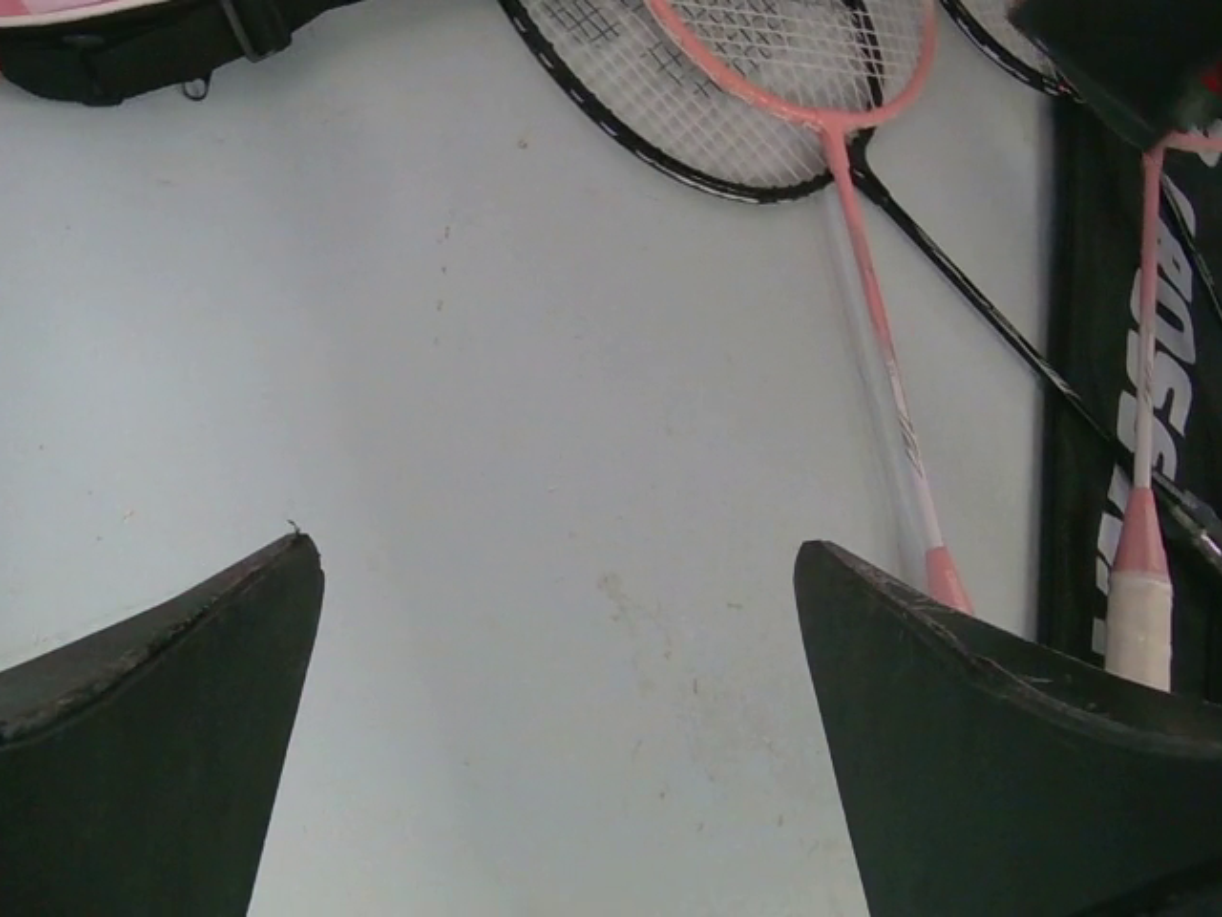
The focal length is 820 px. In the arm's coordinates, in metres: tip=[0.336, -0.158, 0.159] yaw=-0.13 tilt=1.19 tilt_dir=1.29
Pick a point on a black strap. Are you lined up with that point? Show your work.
Black strap: at (96, 62)
Going straight down, the gripper lands at: (403, 623)
Offset right in the image ≈ -0.118 m
Offset up in the image ≈ 0.181 m
Image right, in the arm's axes = (cos(yaw), sin(yaw)) = (cos(-0.13), sin(-0.13)) = (0.992, -0.130)
Image up, in the arm's axes = (-sin(yaw), cos(yaw)) = (0.130, 0.992)
Move = offset right * image right + offset up * image up = -0.118 * (0.992, -0.130) + 0.181 * (0.130, 0.992) = (-0.094, 0.195) m
Target = tip + move = (0.336, -0.158) + (-0.094, 0.195) = (0.242, 0.037) m
Length of the move = sqrt((-0.094)^2 + 0.195^2) = 0.216 m
Lined up (within 0.02 m)? 0.216 >= 0.02, so no
